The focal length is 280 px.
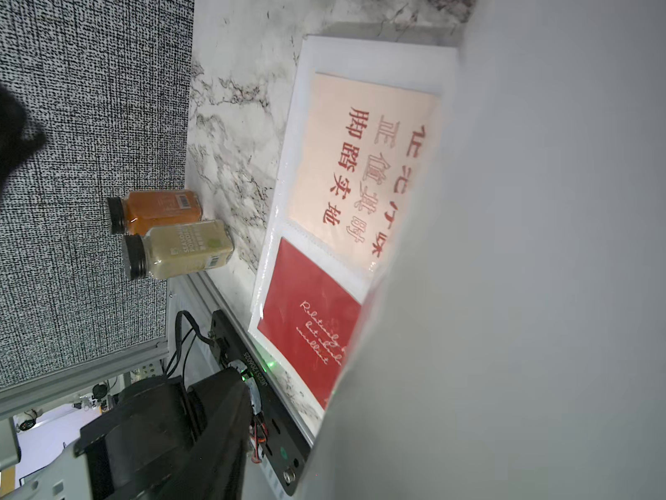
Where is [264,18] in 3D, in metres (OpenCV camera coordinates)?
(-0.061, -0.187, 0.231)

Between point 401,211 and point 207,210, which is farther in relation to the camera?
point 207,210

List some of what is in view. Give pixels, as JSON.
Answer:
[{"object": "white page", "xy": [535, 259]}]

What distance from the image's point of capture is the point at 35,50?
0.272 meters

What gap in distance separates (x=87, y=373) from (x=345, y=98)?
2.171ft

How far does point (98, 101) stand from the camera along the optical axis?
0.333m

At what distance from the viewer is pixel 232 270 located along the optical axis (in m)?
0.329

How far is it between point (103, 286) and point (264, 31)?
0.480m

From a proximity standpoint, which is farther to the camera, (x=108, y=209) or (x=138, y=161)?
(x=138, y=161)

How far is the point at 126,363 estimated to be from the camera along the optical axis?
21.23 inches

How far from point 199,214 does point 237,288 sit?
11.8cm

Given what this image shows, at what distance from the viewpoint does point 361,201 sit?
17.4 centimetres

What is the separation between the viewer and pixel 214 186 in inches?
13.22

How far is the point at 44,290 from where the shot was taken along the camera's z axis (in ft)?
1.281

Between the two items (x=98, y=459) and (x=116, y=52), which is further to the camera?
(x=116, y=52)

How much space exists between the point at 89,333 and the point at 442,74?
65.4 centimetres

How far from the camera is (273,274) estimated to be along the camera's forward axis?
0.244 metres

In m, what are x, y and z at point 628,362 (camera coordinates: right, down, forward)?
(0.105, 0.037, 0.117)
